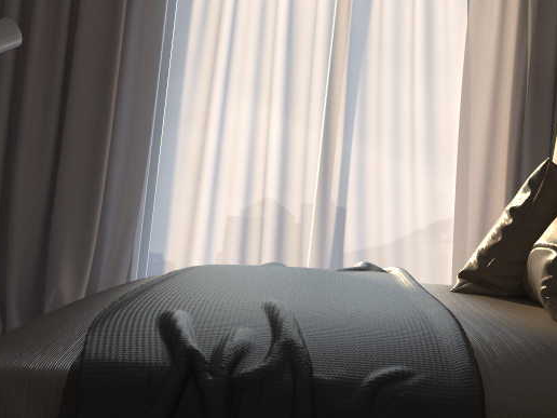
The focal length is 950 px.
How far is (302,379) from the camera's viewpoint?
4.41 feet

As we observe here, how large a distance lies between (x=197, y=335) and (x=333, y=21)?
10.9 feet

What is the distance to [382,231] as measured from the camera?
15.3ft

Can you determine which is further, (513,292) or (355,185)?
(355,185)

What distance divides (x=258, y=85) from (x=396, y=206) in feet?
2.89

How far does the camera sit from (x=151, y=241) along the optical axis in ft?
14.9

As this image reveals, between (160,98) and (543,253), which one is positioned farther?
(160,98)

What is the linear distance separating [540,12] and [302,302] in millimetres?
3379

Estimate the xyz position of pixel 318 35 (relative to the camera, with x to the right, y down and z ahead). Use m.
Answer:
(0.20, -0.84, 4.65)

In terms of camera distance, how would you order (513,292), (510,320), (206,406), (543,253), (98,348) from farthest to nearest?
(513,292) → (543,253) → (510,320) → (98,348) → (206,406)

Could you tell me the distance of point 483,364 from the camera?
1.48 m

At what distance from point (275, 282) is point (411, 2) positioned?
2.78 metres

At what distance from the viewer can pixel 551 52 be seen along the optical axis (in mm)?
4648

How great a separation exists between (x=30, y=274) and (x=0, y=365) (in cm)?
302

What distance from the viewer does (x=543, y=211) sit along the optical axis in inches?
93.0

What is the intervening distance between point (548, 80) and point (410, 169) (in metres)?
0.84

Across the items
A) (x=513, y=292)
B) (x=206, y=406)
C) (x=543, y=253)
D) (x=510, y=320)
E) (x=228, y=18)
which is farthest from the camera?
(x=228, y=18)

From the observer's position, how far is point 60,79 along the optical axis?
4.38 metres

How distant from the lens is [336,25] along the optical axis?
4.58m

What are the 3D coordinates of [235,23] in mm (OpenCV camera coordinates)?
(-192, -868, 4543)

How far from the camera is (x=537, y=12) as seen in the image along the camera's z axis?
15.5 feet

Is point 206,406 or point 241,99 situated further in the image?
point 241,99

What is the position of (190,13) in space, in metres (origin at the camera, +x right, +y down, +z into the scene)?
(-0.40, -0.91, 4.55)
